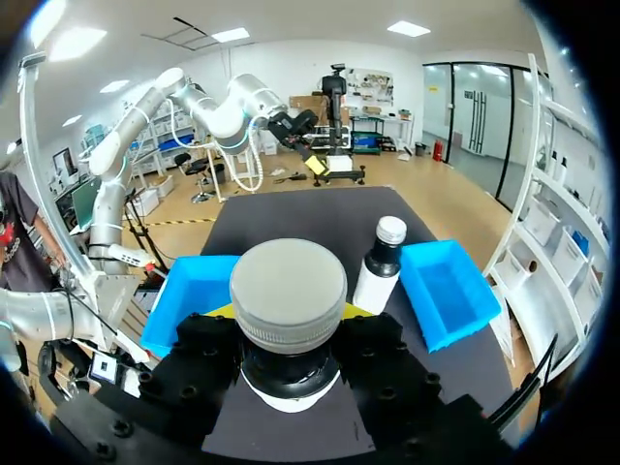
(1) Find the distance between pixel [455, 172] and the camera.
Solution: 2.923 meters
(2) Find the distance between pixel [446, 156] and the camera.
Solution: 3.316 meters
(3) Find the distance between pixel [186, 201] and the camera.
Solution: 2.403 meters
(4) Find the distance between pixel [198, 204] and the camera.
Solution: 2.313 meters
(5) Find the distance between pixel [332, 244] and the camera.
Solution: 0.531 meters
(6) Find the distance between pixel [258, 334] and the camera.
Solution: 0.067 meters
